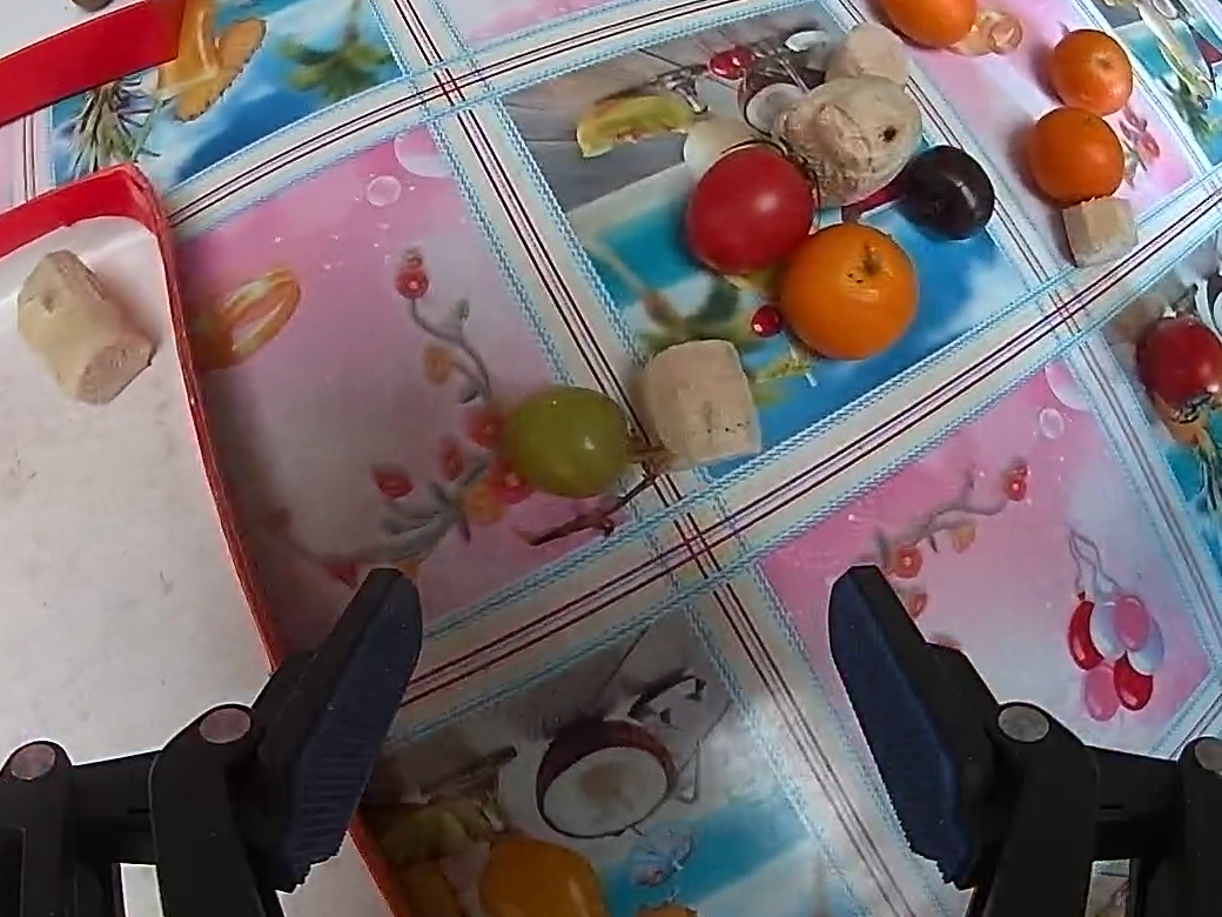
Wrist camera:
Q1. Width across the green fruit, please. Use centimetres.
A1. Roughly 2.8cm

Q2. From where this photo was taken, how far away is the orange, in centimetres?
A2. Roughly 16.8cm

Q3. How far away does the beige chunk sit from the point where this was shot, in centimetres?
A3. Roughly 14.2cm

